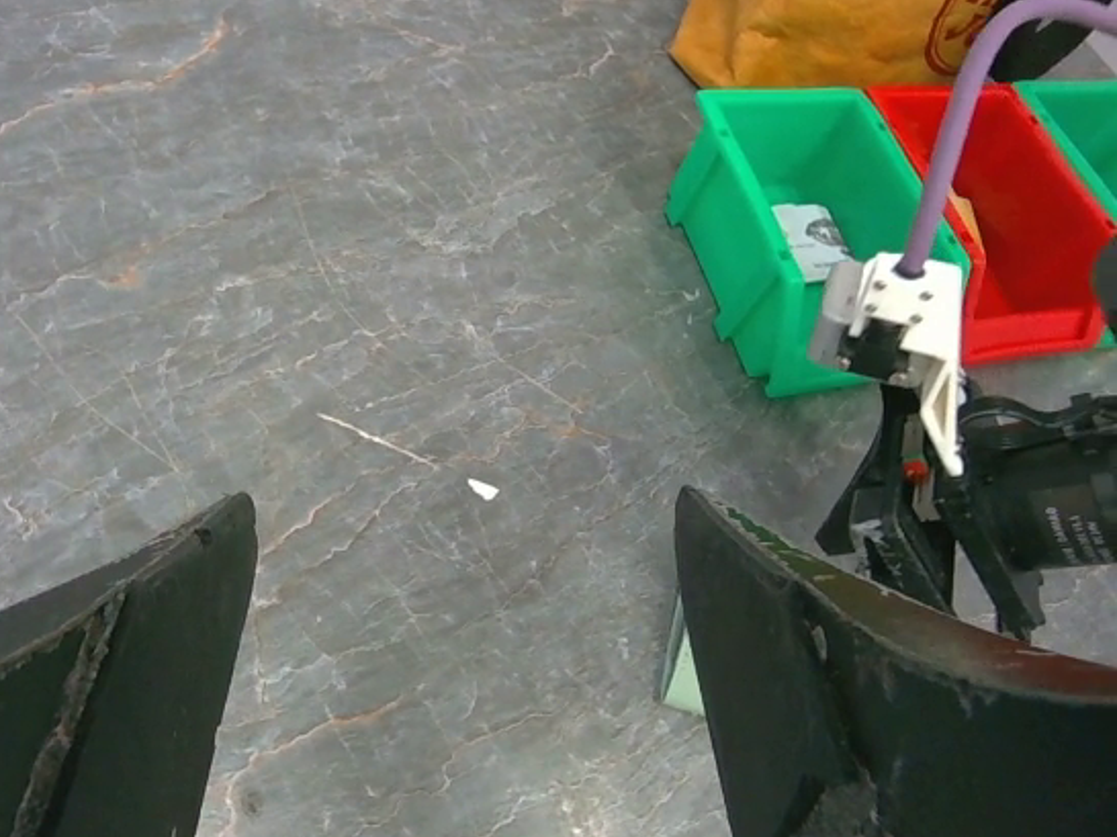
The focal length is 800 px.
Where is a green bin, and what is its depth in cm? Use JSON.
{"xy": [774, 144], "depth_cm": 51.2}
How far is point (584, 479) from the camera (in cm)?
42.8
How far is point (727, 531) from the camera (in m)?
0.124
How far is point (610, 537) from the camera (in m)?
0.416
